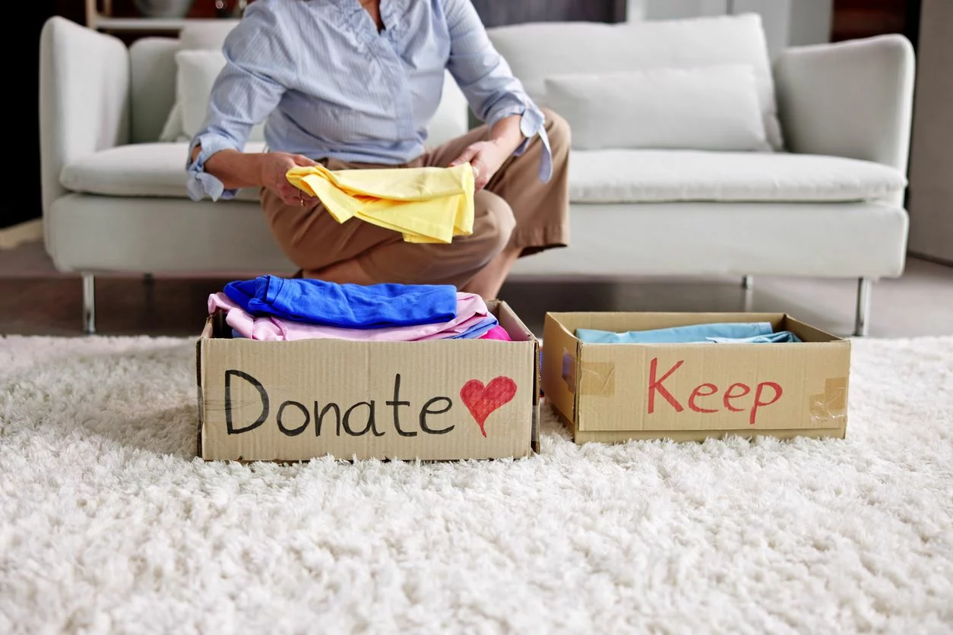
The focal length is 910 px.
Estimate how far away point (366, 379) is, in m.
1.055
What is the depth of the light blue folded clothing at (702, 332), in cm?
132.2
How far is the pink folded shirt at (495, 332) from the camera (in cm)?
115.8
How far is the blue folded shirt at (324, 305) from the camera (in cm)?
110.4
